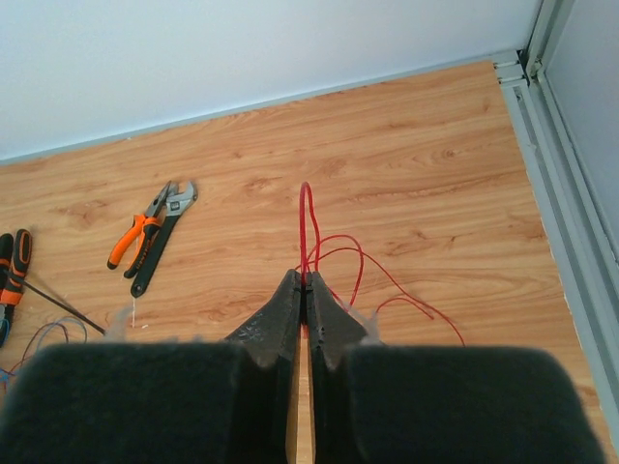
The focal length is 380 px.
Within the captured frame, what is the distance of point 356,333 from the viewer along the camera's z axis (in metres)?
0.09

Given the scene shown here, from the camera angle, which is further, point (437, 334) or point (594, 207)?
point (594, 207)

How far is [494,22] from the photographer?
1.718ft

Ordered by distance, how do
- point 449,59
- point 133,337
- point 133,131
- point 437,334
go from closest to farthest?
point 437,334, point 133,337, point 449,59, point 133,131

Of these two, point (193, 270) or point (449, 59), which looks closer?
point (193, 270)

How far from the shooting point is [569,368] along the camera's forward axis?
0.37m

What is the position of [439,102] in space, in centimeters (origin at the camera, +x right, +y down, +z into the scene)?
(19.2, -18.3, 54.1)

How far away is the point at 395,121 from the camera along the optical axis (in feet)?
1.80

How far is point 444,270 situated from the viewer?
444mm

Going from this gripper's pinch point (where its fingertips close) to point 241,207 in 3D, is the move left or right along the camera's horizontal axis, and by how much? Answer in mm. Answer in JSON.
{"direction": "left", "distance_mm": 91}

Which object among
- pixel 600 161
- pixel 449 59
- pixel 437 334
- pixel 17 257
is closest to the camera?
pixel 437 334

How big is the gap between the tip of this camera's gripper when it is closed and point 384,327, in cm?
31.7

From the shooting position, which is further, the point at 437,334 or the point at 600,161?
the point at 600,161

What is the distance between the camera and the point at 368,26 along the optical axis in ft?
1.72

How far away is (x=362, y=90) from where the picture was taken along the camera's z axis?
0.59m

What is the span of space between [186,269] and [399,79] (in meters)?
0.43

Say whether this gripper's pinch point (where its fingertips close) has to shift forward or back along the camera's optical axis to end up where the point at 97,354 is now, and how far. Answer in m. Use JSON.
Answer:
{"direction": "back", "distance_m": 0.116}

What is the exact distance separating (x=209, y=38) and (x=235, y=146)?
0.16 metres

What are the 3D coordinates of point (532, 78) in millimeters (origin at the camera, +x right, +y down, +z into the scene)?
(332, -222, 548)

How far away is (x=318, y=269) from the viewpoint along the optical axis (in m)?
0.49

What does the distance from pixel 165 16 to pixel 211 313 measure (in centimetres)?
40.7

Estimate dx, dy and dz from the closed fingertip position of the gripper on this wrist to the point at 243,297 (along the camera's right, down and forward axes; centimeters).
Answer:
(-7.8, 7.0, 35.1)

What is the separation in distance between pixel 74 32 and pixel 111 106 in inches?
5.74

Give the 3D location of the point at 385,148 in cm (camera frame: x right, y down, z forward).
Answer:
(11.2, -11.6, 53.5)

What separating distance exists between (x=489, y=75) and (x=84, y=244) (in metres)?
0.68

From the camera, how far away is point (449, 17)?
1.688ft

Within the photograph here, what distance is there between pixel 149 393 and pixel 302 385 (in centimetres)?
5.5
